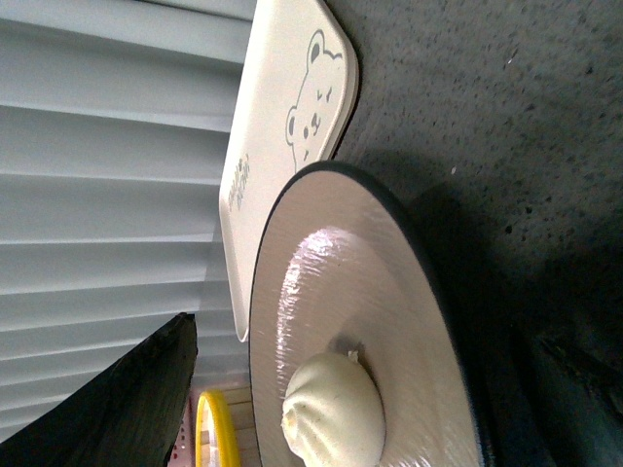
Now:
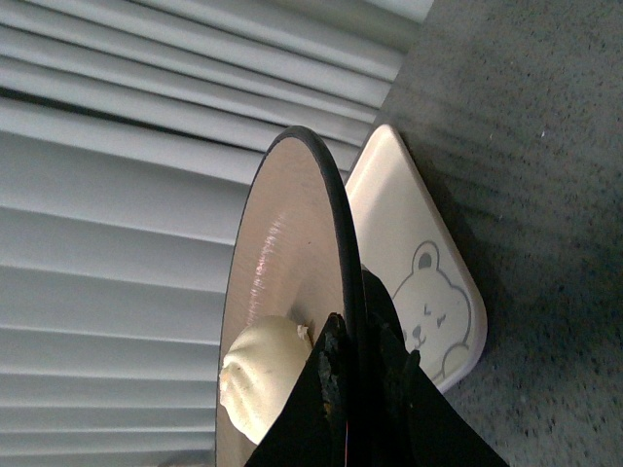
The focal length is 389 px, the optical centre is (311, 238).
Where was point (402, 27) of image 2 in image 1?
out of view
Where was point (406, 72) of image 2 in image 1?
out of view
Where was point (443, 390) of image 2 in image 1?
[332, 147]
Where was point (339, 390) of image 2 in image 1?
on the gripper
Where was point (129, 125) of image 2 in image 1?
out of view
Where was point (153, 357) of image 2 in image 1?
[104, 263]
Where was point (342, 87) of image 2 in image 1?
out of view
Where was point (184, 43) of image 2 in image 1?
out of view
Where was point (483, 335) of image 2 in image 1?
[353, 75]
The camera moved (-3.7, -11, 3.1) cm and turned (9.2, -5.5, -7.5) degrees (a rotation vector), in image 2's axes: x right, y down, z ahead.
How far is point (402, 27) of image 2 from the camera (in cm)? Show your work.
In image 1: out of view, so can't triangulate
Depth ≈ 40.1 cm
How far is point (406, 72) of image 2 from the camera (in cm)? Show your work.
In image 1: out of view, so can't triangulate
Depth ≈ 38.8 cm
